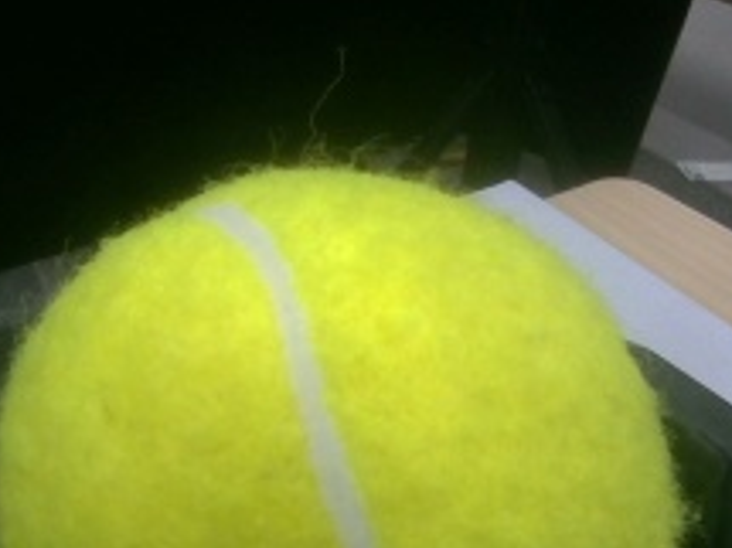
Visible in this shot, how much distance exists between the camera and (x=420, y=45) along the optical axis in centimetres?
129.8

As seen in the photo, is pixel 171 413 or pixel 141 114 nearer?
pixel 171 413

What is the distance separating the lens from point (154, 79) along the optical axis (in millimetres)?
1077

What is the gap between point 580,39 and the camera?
1.340 metres

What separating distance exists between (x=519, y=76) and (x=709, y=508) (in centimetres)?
144.0

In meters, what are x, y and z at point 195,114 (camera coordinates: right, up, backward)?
(-0.270, 0.254, -1.158)

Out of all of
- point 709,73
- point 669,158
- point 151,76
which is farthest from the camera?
point 709,73

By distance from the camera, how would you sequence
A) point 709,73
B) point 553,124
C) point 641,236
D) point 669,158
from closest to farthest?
point 641,236
point 553,124
point 669,158
point 709,73

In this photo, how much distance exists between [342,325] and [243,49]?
1141mm

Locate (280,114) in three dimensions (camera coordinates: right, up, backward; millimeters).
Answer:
(-145, 267, -1249)

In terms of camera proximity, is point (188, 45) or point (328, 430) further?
point (188, 45)

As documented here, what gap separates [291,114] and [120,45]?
1.088 ft

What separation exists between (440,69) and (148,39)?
54.1cm

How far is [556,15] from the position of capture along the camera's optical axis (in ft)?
4.365

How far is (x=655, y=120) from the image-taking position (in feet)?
6.606

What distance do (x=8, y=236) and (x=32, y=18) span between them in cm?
36.1

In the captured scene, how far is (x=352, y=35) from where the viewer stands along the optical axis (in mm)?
1216

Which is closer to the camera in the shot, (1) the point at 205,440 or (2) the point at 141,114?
(1) the point at 205,440

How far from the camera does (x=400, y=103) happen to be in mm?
1368

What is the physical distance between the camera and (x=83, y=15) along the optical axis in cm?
95.8

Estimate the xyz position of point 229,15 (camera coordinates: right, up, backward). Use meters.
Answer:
(-0.199, 0.375, -1.075)

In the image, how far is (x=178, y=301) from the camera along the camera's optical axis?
5.4 cm
